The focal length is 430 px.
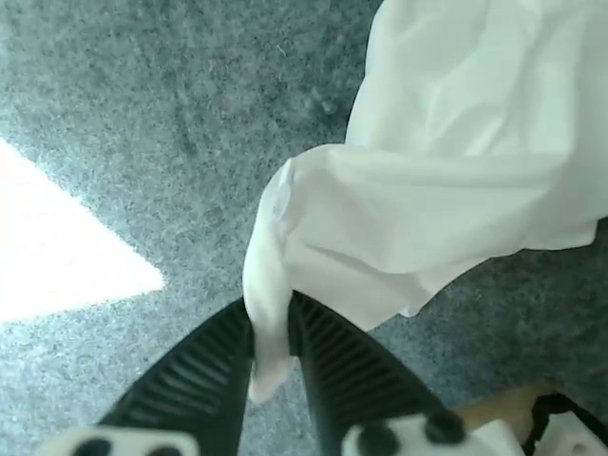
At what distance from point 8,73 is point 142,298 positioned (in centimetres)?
11.6

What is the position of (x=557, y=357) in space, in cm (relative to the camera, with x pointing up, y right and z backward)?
(-5.6, 11.0, -18.6)

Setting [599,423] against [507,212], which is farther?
[599,423]

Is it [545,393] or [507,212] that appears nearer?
[507,212]

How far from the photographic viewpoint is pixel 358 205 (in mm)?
142

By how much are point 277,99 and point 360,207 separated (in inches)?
2.53

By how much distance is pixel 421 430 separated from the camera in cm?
7.5

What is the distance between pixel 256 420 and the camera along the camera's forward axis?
0.215 metres

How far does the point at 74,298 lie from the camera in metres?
0.212

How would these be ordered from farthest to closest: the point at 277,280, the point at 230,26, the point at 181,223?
the point at 181,223, the point at 230,26, the point at 277,280

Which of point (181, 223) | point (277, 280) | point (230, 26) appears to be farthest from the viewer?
point (181, 223)

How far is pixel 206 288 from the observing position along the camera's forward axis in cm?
20.1

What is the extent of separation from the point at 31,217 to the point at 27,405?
10.7 cm

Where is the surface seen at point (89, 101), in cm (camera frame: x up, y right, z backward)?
(5.5, -9.2, -18.7)

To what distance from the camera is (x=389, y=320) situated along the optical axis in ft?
0.625

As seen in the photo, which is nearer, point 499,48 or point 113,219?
point 499,48

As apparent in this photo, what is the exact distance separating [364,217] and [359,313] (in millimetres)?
36

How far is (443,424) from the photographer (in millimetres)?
77

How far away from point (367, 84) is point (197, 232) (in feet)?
0.325

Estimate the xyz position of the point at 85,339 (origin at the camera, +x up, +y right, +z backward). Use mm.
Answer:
(-56, -109, -217)

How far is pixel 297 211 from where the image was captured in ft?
0.464

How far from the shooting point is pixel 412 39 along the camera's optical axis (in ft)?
0.461

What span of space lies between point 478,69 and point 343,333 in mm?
94
